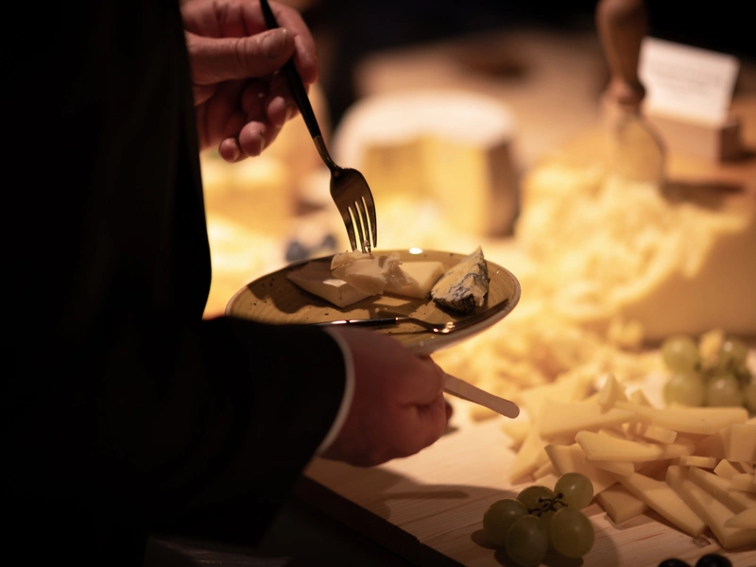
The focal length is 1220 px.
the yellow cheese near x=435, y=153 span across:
221 millimetres
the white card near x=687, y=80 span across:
94 millimetres
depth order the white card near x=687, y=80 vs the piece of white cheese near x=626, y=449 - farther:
the white card
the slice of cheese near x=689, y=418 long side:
88 millimetres
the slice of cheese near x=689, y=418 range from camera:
823 millimetres
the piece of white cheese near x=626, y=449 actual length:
75 millimetres
